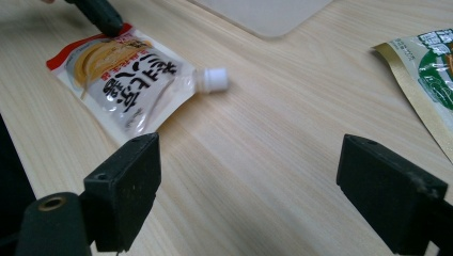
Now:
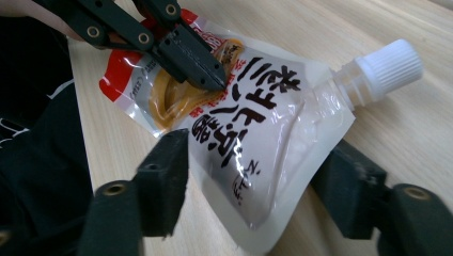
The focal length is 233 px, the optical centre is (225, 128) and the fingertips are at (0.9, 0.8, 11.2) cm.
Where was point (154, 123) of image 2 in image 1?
[73, 81]
